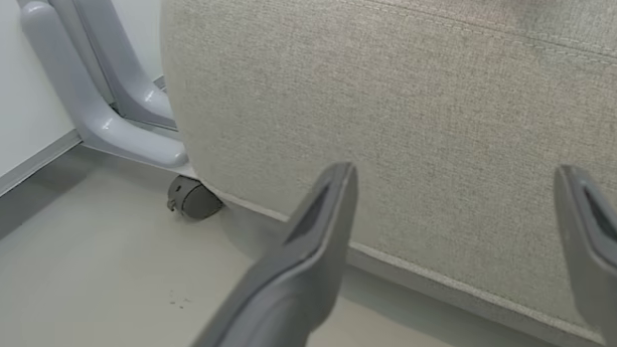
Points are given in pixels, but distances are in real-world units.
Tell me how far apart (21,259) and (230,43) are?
0.419 metres

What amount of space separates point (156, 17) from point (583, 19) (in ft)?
2.058

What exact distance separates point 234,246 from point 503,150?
0.398 meters

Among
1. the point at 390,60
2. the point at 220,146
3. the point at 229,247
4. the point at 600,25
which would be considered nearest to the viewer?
the point at 600,25

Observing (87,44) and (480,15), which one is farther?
(87,44)

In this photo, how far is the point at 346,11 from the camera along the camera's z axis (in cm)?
33.2

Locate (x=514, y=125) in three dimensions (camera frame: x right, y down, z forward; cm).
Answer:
(12.2, -2.9, 27.8)

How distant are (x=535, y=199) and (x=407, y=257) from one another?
139 mm

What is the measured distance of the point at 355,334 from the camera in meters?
0.502

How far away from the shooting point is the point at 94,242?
658 millimetres

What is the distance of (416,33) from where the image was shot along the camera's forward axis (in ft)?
1.000

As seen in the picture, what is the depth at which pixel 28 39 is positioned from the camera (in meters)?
0.626

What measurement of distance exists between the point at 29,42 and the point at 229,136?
321mm

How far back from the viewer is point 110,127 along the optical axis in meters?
0.687

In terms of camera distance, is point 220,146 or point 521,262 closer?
point 521,262

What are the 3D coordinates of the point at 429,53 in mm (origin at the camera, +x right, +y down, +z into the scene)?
(74, -75, 300)

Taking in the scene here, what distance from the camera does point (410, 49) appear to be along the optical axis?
30.7 cm

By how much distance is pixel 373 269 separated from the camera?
0.464 metres

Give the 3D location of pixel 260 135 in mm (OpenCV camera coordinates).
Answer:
(-36, -31, 419)

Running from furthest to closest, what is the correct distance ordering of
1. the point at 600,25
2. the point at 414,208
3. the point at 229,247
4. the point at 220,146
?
1. the point at 229,247
2. the point at 220,146
3. the point at 414,208
4. the point at 600,25

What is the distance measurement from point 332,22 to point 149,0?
1.562ft

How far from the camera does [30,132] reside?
2.171ft

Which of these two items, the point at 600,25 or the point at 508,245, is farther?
the point at 508,245
